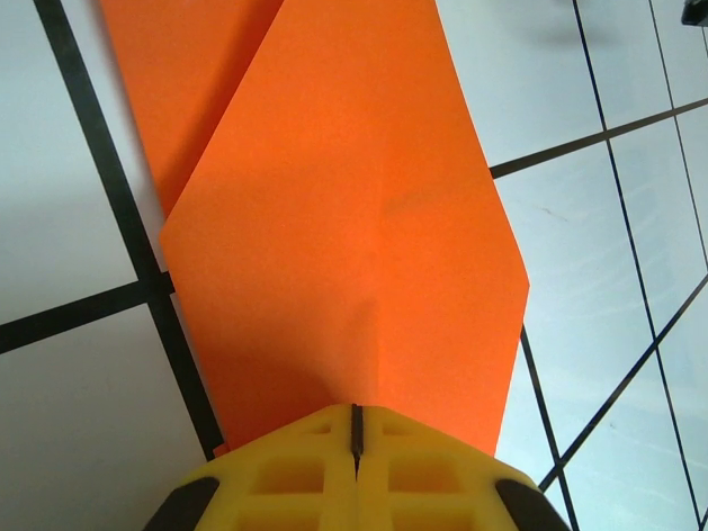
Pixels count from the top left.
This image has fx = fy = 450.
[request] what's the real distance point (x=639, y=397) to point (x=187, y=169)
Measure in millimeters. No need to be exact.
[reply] The distance is about 206 millimetres.
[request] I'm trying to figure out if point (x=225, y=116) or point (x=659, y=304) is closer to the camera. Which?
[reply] Point (x=225, y=116) is closest.
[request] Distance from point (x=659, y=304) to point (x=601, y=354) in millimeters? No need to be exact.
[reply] It comes to 67 millimetres.
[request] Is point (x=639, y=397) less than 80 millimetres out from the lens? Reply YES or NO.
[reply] NO
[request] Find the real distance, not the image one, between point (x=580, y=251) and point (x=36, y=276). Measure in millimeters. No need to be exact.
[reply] They're about 172 millimetres apart.
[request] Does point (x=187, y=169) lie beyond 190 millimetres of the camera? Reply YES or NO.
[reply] NO
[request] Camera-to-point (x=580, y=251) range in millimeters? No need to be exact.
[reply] Close to 172 millimetres.
